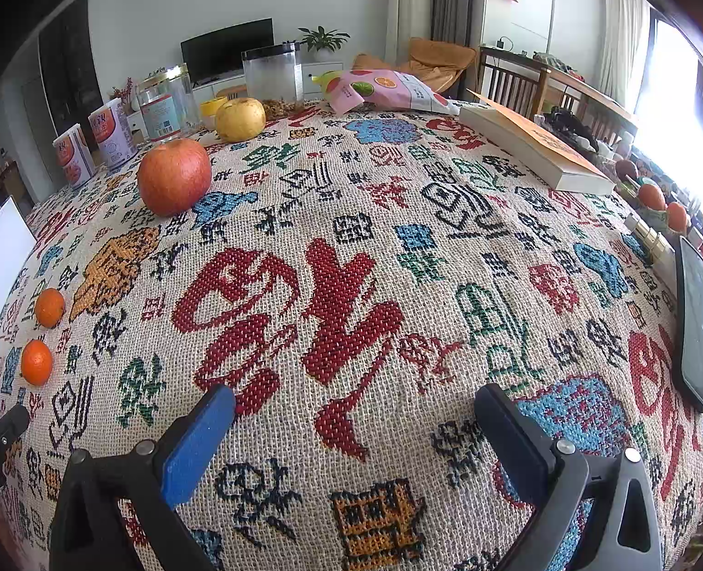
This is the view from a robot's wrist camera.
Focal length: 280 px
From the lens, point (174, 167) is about 17.0 cm away.
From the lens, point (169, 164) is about 16.8 cm away.
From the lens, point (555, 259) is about 16.0 cm away.
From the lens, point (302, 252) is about 16.3 cm away.
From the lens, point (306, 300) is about 14.0 cm away.
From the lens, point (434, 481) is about 8.4 cm away.
